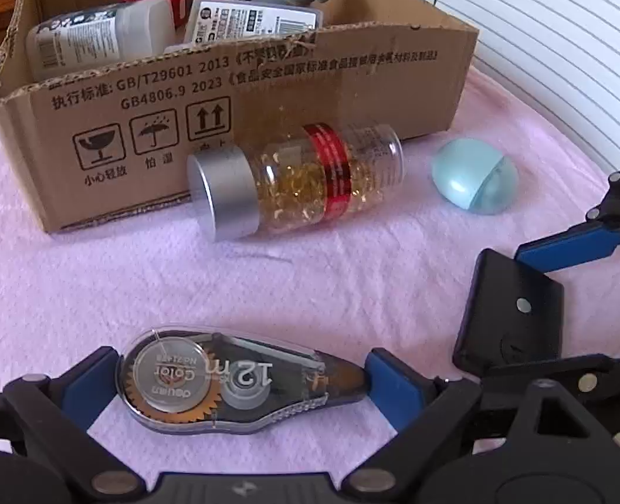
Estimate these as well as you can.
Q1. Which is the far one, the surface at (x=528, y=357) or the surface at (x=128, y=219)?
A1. the surface at (x=128, y=219)

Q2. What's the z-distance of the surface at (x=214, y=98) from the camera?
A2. 17.0 centimeters

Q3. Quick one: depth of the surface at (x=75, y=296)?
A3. 16.1 centimeters

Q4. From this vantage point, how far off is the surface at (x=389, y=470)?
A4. 6.4 centimeters

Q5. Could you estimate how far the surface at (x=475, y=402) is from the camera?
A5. 8.9 centimeters

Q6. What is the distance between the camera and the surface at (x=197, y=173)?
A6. 16.5 centimeters

